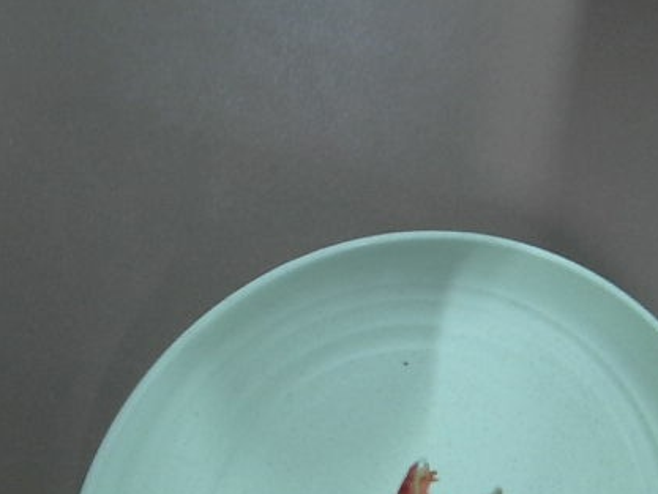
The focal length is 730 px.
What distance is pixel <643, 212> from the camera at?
28.6 centimetres.
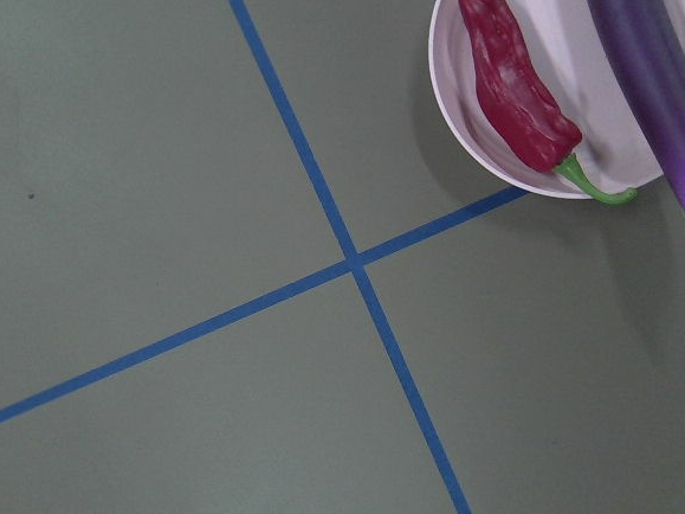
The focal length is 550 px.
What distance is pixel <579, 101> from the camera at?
38.4 centimetres.
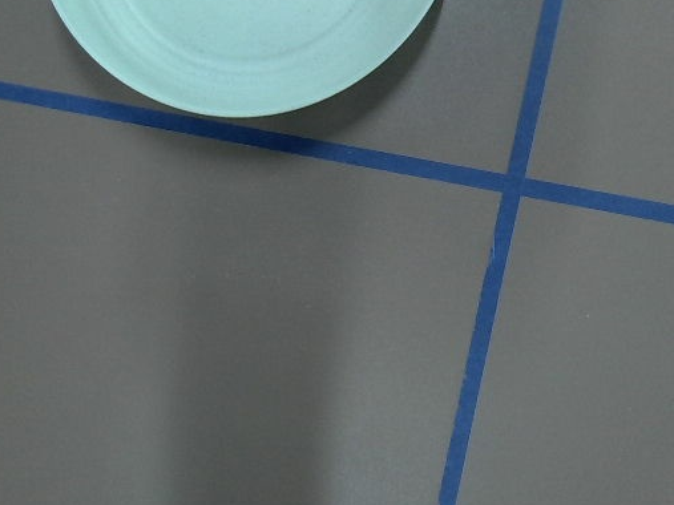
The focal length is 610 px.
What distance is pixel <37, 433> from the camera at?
36.2 centimetres.
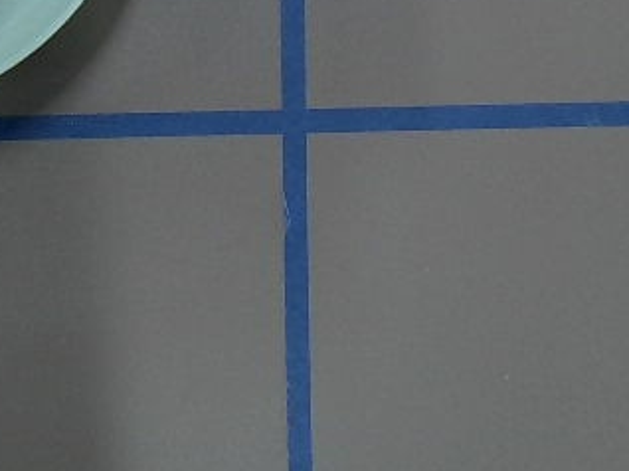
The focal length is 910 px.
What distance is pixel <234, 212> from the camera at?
38.2 centimetres.
